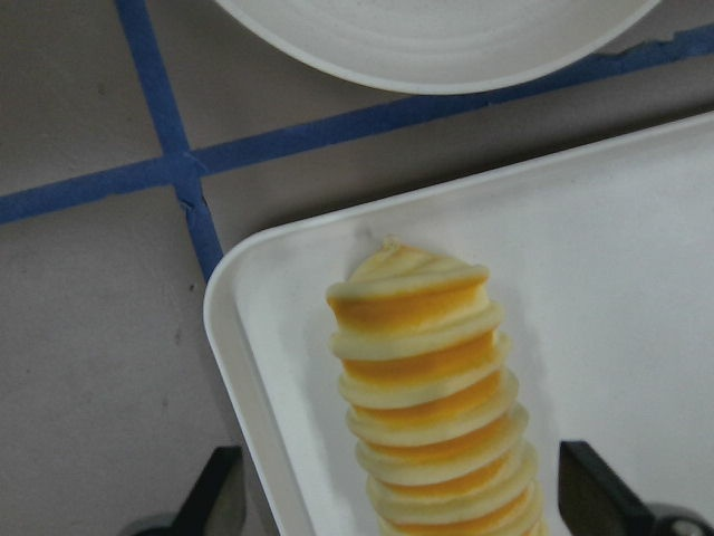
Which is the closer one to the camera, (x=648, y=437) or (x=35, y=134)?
(x=35, y=134)

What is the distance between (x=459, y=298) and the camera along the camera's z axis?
0.172 meters

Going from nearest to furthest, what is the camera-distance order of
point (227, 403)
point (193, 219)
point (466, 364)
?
1. point (466, 364)
2. point (193, 219)
3. point (227, 403)

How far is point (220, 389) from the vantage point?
0.216m

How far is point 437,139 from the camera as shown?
0.193m

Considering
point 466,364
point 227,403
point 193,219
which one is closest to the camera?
point 466,364

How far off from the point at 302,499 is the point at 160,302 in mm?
107

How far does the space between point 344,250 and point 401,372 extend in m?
0.054

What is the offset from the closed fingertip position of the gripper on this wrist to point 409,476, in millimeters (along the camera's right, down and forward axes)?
(6, 15, 22)

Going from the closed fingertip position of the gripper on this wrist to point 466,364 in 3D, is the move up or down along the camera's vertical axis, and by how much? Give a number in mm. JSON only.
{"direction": "up", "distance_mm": 26}

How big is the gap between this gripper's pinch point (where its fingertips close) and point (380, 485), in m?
0.042

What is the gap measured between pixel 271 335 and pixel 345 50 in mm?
110

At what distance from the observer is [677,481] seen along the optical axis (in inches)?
9.36

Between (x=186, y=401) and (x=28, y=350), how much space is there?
0.066 metres

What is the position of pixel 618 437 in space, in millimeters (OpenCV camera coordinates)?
(115, 75, 229)

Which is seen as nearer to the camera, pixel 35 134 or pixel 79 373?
pixel 35 134

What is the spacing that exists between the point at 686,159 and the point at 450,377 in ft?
0.414

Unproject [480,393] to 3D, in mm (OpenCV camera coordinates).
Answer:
(41, 43, 176)

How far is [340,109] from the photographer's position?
189mm

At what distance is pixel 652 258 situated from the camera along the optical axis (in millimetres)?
208

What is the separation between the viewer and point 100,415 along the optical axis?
217mm

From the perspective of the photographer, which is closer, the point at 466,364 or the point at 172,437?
the point at 466,364

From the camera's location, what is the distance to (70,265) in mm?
199

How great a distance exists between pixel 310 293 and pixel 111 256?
0.078m

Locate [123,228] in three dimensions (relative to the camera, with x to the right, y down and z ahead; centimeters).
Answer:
(-8.9, -1.5, 19.7)

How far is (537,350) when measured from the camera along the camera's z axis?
0.216 m

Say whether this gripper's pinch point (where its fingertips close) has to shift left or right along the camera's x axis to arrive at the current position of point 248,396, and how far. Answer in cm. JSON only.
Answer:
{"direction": "left", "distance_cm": 5.7}
